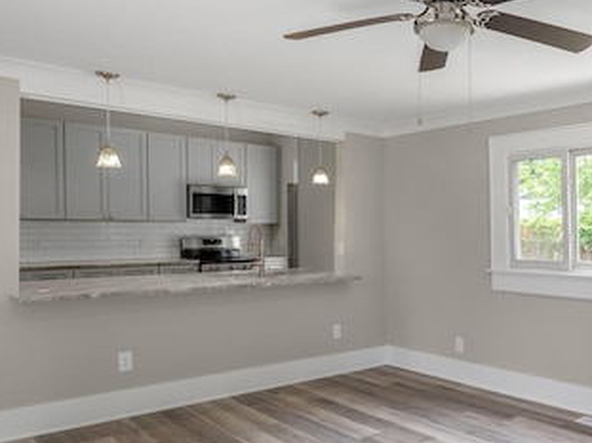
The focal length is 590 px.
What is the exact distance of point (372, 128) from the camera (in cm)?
541

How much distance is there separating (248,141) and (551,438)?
4.76 m

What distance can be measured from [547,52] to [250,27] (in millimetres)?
1545

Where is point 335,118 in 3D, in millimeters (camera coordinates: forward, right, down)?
(5184, 374, -897)

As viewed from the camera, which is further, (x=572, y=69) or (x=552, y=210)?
(x=552, y=210)

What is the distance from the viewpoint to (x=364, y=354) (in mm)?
5337

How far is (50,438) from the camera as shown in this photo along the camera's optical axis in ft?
13.0

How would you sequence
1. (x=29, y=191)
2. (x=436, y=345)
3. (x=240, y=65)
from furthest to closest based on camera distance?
1. (x=29, y=191)
2. (x=436, y=345)
3. (x=240, y=65)

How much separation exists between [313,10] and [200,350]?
2856 mm

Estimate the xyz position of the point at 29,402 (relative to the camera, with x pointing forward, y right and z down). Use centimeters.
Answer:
(403, -159, 112)

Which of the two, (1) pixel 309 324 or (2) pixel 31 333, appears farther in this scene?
(1) pixel 309 324

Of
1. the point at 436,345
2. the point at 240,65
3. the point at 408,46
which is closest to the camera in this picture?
the point at 408,46

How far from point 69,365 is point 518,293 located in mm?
3141

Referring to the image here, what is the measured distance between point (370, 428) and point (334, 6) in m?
2.57

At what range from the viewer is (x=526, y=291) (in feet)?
13.8

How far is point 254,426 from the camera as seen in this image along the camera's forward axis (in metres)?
3.95

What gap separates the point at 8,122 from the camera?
3.94m

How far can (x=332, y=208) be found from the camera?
5.60 m

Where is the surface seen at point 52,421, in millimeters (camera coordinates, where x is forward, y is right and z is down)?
(4075, -1482, 1262)

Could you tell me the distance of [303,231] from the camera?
6502 mm

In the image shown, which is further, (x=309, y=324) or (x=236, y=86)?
(x=309, y=324)

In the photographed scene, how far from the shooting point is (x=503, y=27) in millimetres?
2112

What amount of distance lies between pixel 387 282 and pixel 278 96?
2042 millimetres
